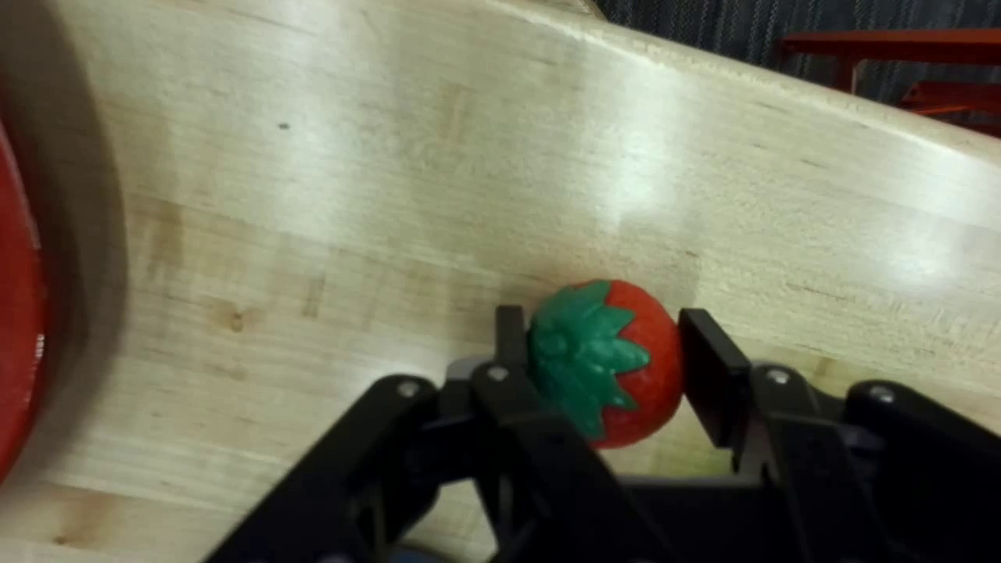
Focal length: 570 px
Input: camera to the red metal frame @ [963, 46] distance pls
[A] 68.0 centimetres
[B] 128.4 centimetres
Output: A
